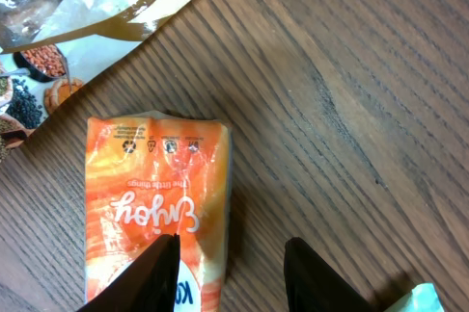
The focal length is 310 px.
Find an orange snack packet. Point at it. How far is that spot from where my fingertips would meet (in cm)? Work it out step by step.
Where the fingertips would meet: at (233, 252), depth ≈ 9.5 cm
Orange snack packet: at (157, 154), depth ≈ 10.9 cm
Forward = object depth - fingertip depth = 10.9 - 9.5 = 1.4 cm
Right of the fingertips ≈ -2.6 cm
Down from the fingertips ≈ -2.9 cm
Straight-line distance = √(forward² + right² + down²) = √(1.4² + (-2.6)² + (-2.9)²) = 4.1 cm
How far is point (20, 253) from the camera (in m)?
0.14
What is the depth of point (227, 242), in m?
0.13
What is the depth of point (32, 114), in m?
0.11
